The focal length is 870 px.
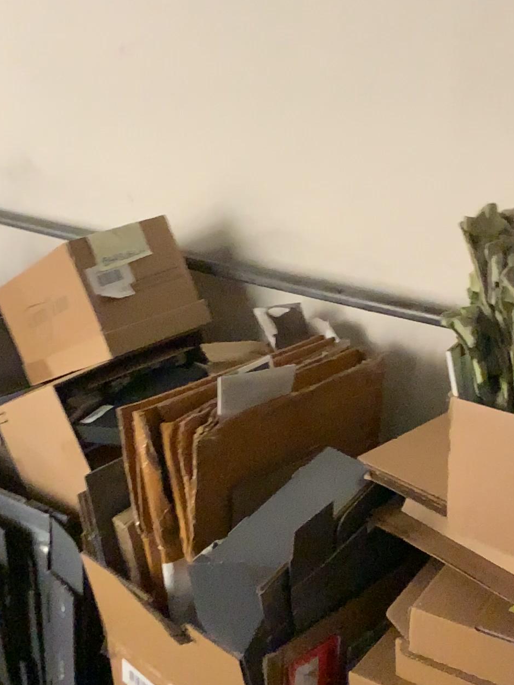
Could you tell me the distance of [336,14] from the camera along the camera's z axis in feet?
5.35

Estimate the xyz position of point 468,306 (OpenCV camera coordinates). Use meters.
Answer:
(0.26, -0.04, 1.08)

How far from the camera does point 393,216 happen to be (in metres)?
1.67

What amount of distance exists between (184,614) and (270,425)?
36cm

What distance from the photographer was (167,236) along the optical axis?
1.97 m

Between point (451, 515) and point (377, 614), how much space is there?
40 cm

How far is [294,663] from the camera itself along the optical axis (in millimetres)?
1312

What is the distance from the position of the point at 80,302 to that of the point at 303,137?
0.55m

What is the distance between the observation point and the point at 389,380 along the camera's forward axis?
5.58 feet

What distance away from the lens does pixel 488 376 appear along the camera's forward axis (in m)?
1.06

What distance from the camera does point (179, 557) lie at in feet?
4.70

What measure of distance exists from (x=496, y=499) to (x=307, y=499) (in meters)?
0.33

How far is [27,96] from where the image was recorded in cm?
230

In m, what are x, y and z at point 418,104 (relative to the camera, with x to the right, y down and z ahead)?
(0.28, -0.42, 1.57)

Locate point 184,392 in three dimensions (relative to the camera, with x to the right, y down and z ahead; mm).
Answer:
(-124, 85, 1475)

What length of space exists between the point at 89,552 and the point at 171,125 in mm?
954

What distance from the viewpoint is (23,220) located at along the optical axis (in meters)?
2.47

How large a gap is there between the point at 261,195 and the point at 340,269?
0.24m
